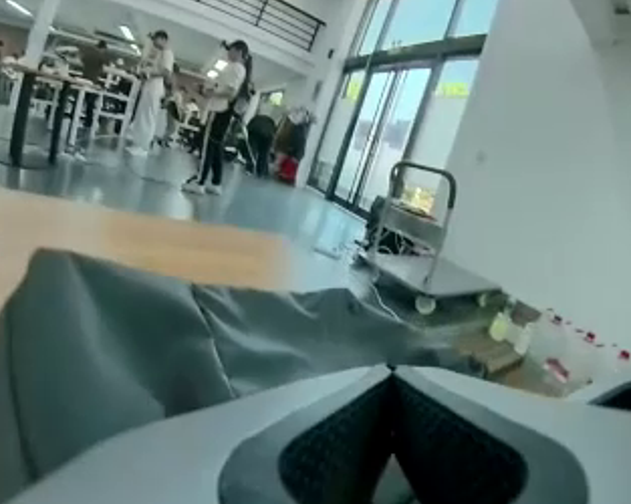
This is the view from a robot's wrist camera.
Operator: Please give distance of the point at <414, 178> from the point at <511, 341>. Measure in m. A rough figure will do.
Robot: 2.6
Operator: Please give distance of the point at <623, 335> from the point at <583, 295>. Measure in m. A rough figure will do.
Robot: 0.4
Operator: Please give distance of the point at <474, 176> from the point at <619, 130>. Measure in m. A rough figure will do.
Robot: 1.4
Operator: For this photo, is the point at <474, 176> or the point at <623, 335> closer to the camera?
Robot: point at <623, 335>
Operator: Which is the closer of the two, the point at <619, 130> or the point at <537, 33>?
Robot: point at <619, 130>
